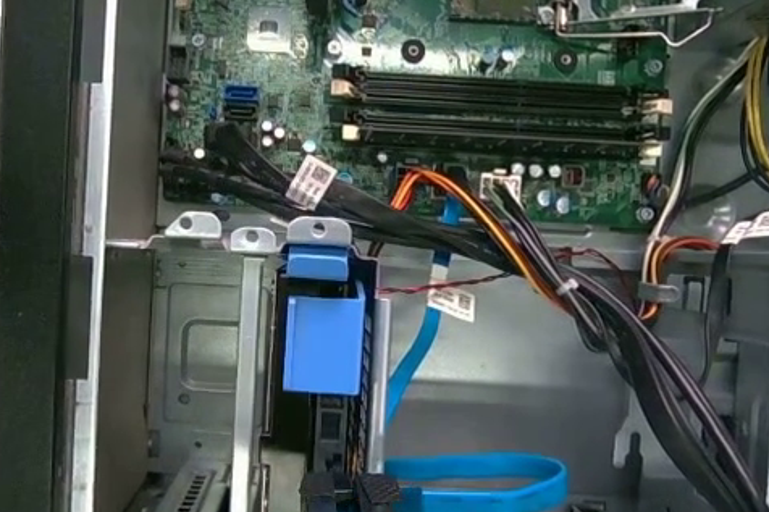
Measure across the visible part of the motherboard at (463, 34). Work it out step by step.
Real size ≈ 24.6 cm
Edge pixels: (171, 17), (667, 47)
Size in the image = sqrt((667 - 171)^2 + (47 - 17)^2) = 497 px
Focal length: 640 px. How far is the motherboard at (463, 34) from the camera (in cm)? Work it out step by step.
Distance from the camera = focal length * real size / size in the image = 640 * 24.6 / 497 = 31.7 cm
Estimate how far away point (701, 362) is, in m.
0.25
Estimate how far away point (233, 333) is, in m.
0.33
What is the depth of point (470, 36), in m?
0.32
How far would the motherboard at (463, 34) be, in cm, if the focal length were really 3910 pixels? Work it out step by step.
Distance from the camera = focal length * real size / size in the image = 3910 * 24.6 / 497 = 193.5 cm
